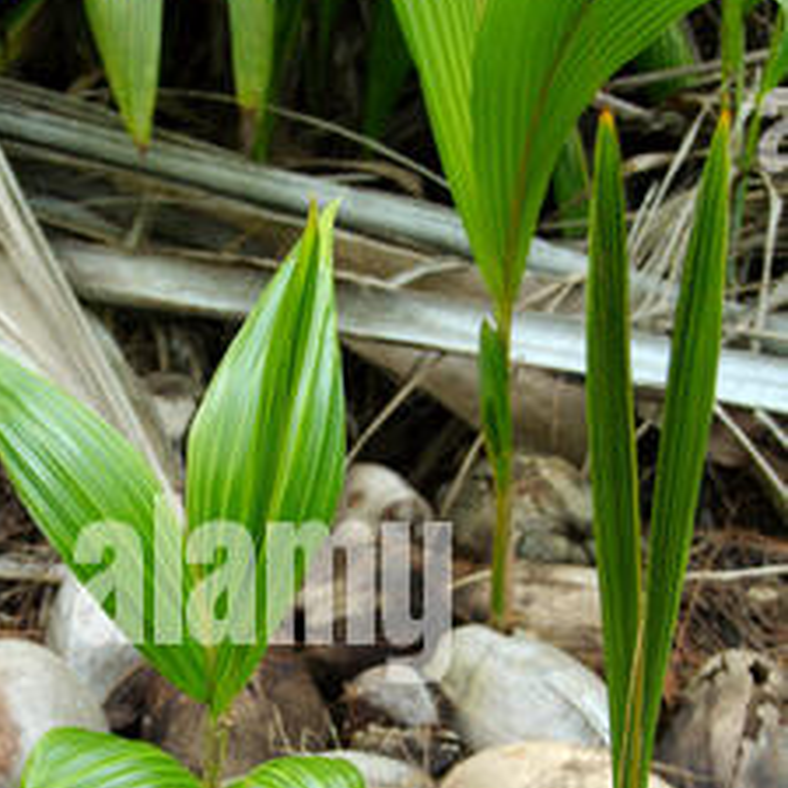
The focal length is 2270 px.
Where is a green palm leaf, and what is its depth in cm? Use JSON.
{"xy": [614, 439], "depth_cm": 120.9}
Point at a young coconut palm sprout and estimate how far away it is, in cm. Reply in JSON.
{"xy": [618, 509], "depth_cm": 123.0}
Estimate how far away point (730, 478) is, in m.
2.050
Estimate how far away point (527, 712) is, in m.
1.716
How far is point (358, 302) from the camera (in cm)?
200.5
